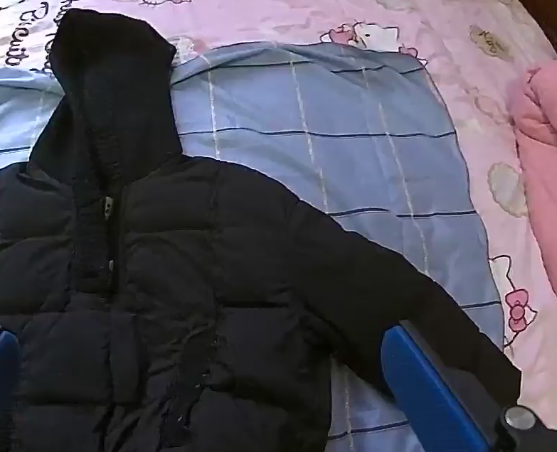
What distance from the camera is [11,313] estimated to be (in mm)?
486

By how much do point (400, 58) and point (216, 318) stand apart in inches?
24.47

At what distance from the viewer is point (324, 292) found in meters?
0.551

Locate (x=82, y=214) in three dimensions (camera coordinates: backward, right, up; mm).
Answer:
(-565, -271, 15)

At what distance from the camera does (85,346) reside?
488mm

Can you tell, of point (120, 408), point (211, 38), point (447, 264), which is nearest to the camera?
point (120, 408)

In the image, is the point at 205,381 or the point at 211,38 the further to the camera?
the point at 211,38

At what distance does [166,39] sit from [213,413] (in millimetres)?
625

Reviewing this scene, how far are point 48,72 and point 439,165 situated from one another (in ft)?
2.383

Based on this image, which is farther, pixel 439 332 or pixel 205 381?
pixel 439 332

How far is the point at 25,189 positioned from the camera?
0.553 meters

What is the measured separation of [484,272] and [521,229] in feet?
0.427

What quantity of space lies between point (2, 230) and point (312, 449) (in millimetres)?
504

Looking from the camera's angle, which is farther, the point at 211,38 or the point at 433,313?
the point at 211,38

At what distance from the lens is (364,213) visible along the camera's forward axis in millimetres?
670

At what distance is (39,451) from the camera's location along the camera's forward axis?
40.5 centimetres

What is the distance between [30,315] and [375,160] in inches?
22.85

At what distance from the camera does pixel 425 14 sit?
3.087 feet

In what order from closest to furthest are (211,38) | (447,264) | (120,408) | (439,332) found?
(120,408)
(439,332)
(447,264)
(211,38)

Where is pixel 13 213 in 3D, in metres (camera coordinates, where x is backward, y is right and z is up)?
(-0.537, -0.371, 0.015)

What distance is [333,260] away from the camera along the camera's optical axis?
57.4cm

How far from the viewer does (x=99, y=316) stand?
515 mm

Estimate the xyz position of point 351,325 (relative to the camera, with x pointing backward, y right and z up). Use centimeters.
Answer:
(-53.7, 9.3, -12.4)
